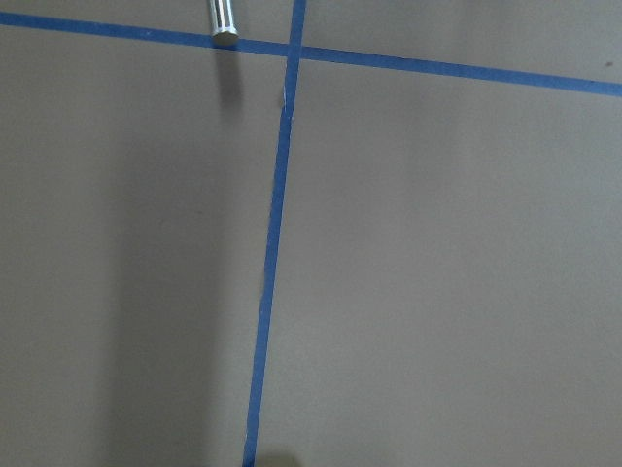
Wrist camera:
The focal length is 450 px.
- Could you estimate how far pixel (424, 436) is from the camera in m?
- About 0.378 m
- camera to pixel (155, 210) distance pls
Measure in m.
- About 0.366 m
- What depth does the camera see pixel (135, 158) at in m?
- About 0.364 m
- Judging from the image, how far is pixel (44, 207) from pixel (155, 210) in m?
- About 0.089 m
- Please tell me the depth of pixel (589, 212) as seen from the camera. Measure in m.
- About 0.376 m
